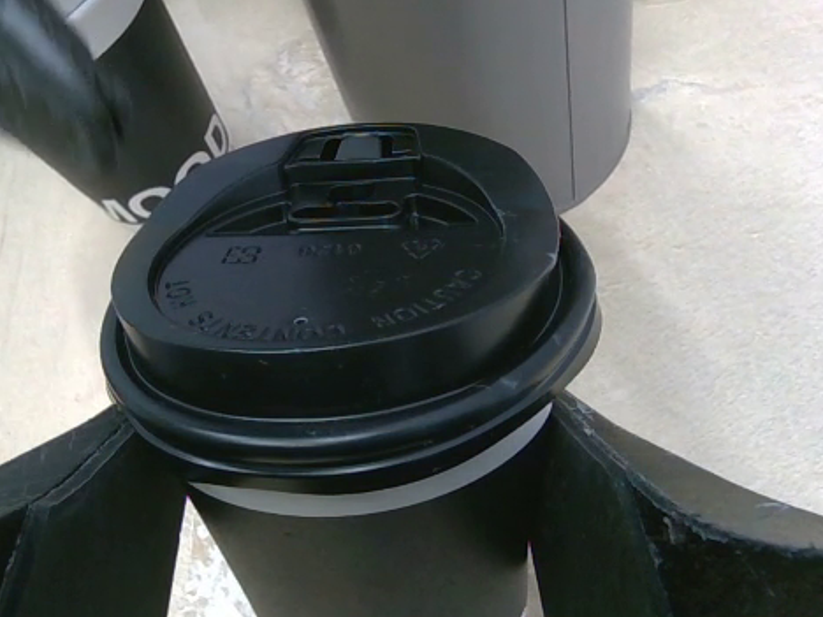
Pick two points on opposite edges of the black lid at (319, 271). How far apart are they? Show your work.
True size: about 7.1 cm
Edge pixels: (112, 281), (558, 260)
Apparent size = sqrt((558 - 112)^2 + (281 - 260)^2) = 446 px
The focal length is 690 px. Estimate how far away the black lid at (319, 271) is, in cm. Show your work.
Depth = focal length * true size / apparent size = 690 * 7.1 / 446 = 11.0 cm
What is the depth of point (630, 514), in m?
0.080
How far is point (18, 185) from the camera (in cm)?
36.0
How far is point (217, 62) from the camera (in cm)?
36.4
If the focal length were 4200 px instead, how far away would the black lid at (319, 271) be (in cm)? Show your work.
Depth = focal length * true size / apparent size = 4200 * 7.1 / 446 = 66.9 cm
